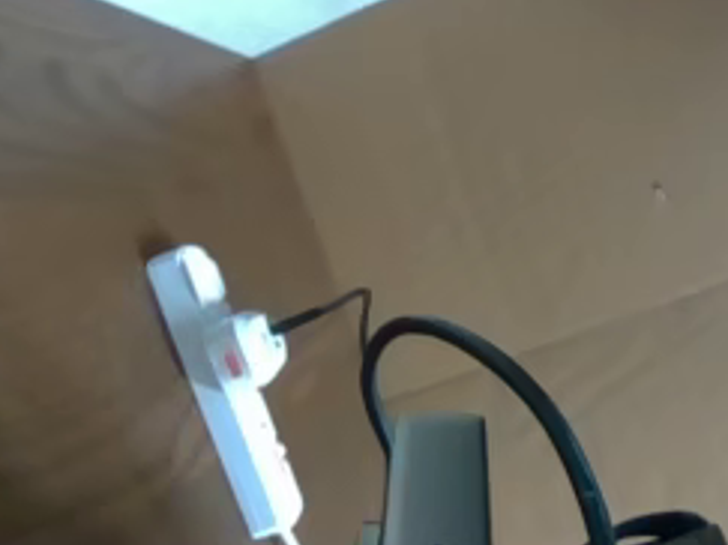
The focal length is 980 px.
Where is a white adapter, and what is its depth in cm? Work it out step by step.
Pixel: (226, 342)
Endpoints: (190, 246), (299, 519)
Size in the image = √((299 - 190)² + (519 - 246)²) = 294 px
Real size ≈ 20.7 cm
Distance = focal length · real size / size in the image = 980 · 20.7 / 294 = 69.0 cm
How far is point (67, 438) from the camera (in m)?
0.504
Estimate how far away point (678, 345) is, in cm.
101.4
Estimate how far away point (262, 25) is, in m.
0.974
